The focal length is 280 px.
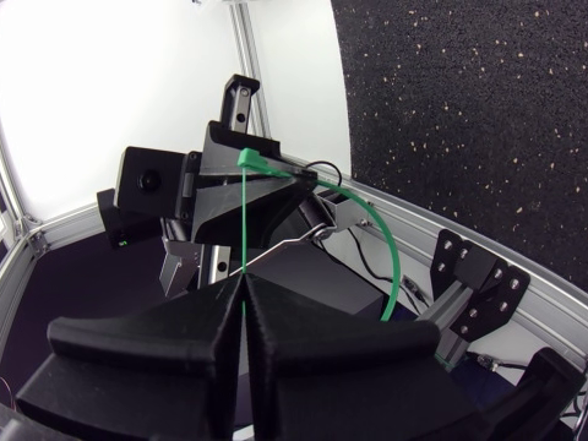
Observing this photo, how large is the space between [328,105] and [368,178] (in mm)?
170

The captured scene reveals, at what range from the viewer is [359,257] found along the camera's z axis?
0.629 metres

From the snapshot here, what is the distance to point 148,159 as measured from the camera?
0.164 metres

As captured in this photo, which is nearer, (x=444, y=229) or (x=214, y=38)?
(x=444, y=229)

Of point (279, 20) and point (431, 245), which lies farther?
point (279, 20)

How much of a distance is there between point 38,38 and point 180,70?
429mm

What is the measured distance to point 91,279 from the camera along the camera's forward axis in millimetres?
1701

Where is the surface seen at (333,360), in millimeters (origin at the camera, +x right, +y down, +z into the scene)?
(7, 23, 41)

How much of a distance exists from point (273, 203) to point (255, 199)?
0.056ft

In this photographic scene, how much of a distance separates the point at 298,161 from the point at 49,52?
0.734 metres

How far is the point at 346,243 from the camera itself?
656 mm

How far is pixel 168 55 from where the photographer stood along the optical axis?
58.5 cm

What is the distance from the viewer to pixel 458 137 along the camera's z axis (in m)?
0.313

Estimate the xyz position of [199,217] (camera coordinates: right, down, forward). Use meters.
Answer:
(-0.052, -0.001, 0.146)

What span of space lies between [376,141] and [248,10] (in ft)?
1.755

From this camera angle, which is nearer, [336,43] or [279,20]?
[336,43]

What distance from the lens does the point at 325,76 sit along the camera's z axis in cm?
50.2

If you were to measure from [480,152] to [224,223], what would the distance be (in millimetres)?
326

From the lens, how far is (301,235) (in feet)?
1.517

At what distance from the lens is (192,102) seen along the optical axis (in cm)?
67.3

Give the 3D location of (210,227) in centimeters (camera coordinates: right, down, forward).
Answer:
(-4.5, 0.4, 14.6)
